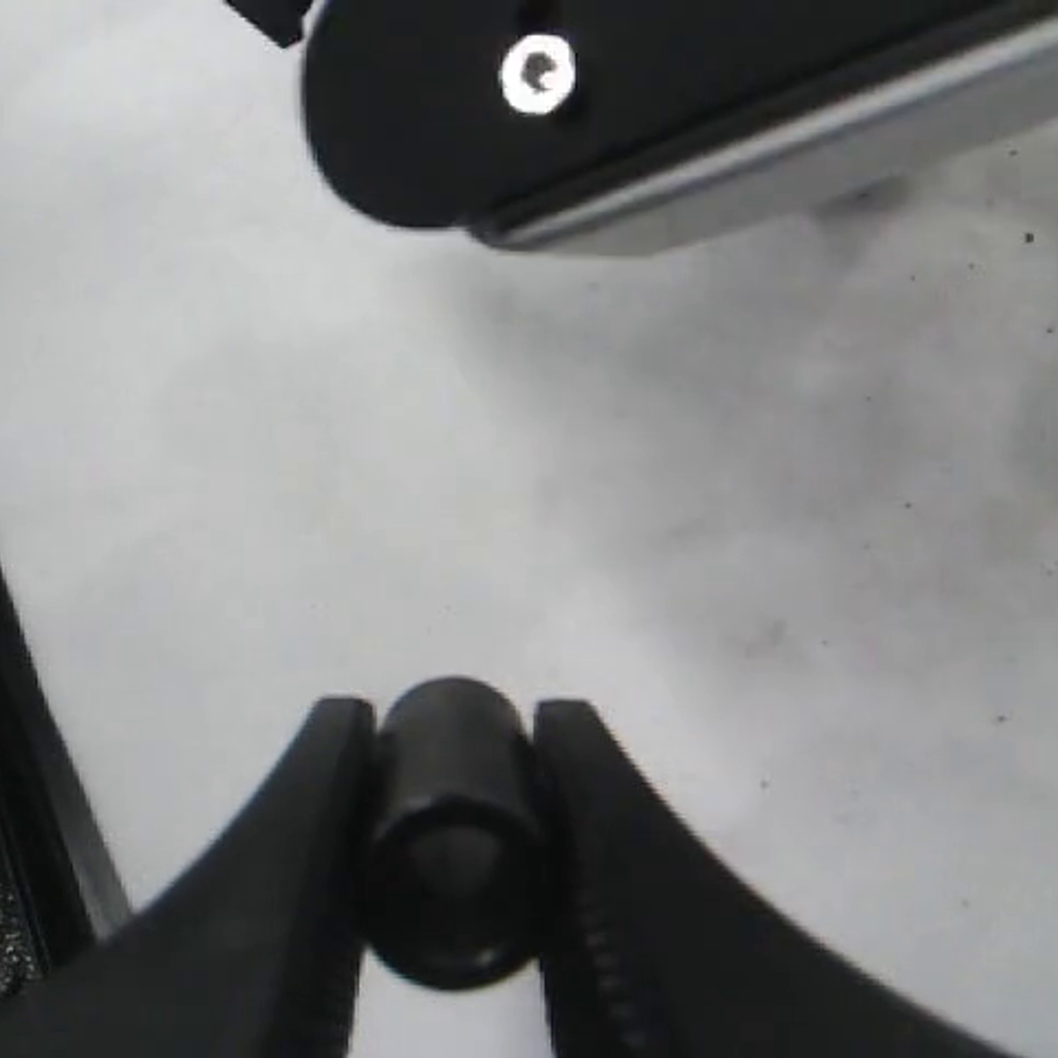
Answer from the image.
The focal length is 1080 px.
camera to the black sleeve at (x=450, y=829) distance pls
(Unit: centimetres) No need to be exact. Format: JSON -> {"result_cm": 9}
